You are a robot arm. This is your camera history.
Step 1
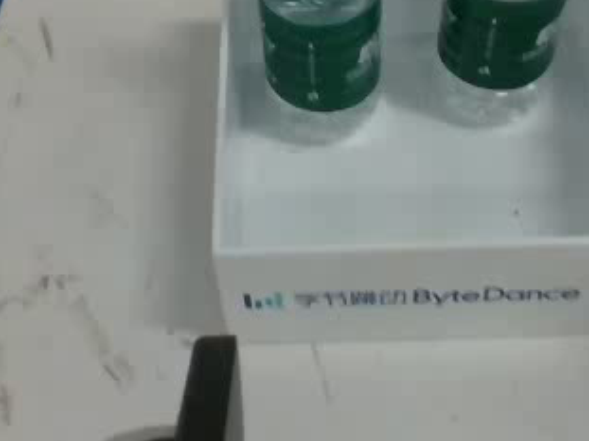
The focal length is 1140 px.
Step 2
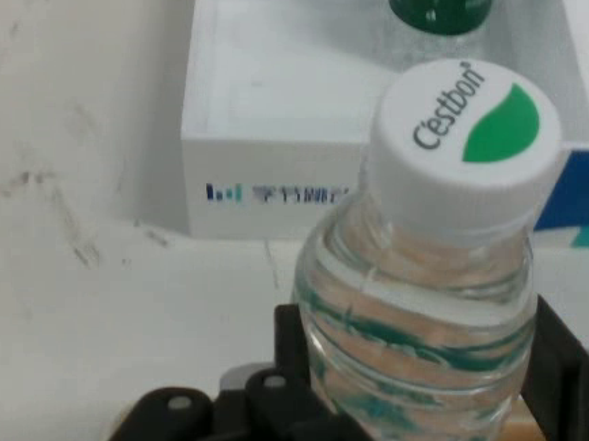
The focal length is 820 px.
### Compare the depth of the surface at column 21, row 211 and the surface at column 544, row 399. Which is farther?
surface at column 21, row 211

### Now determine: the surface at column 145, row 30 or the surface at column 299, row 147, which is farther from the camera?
surface at column 145, row 30

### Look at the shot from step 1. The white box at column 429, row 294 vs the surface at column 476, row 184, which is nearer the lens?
white box at column 429, row 294

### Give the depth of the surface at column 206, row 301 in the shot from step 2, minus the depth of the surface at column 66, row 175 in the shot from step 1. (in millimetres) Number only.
-201

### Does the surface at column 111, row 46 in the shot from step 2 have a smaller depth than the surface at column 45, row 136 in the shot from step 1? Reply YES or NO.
YES

